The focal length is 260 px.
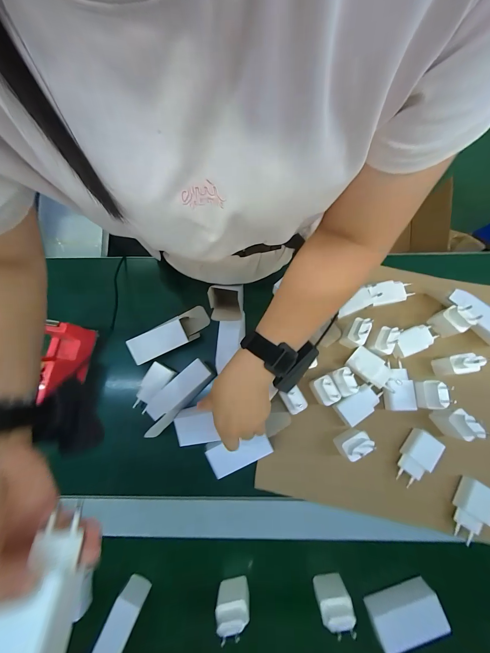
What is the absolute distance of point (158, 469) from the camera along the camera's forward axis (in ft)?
1.372

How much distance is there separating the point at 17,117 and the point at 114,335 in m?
0.363

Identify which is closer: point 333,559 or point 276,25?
point 276,25

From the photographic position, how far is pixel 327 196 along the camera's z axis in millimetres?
199

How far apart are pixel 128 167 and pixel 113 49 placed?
0.179 ft

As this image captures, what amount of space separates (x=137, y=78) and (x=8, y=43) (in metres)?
0.054

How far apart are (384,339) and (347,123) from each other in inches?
12.37

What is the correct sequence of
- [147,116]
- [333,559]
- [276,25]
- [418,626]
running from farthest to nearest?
[333,559] → [418,626] → [147,116] → [276,25]

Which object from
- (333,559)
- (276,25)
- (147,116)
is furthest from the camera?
(333,559)

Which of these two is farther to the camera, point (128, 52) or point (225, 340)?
point (225, 340)

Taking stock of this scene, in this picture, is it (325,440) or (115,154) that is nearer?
(115,154)

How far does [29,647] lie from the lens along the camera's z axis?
0.449 feet

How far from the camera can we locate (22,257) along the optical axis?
10.69 inches

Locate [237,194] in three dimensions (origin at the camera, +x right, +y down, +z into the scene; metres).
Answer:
(-0.006, -0.096, 0.188)

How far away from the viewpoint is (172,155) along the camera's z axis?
0.550 feet

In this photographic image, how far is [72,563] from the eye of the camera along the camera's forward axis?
16.4 centimetres

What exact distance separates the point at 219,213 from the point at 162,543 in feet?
1.660

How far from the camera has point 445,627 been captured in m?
0.331

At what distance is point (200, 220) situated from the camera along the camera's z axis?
0.221m

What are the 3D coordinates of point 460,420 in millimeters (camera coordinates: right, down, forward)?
(297, 130, 356)

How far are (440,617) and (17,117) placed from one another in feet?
2.125

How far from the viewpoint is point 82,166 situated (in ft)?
0.534

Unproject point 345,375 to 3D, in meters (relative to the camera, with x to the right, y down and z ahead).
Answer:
(0.141, 0.069, 0.362)
